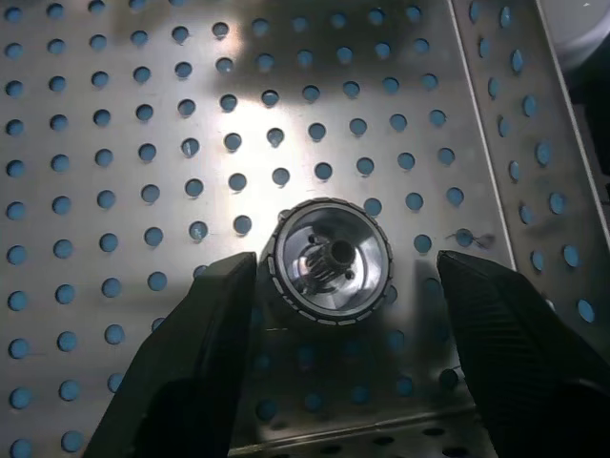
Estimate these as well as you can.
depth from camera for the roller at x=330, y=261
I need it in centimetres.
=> approx. 9.7 cm
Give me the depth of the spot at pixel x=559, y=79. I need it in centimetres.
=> approx. 10.1 cm
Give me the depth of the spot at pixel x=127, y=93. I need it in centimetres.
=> approx. 13.4 cm
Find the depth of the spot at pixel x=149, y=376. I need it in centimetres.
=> approx. 6.0 cm
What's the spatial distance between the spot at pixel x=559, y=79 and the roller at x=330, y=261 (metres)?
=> approx. 0.080 m
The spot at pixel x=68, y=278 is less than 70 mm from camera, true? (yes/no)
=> no
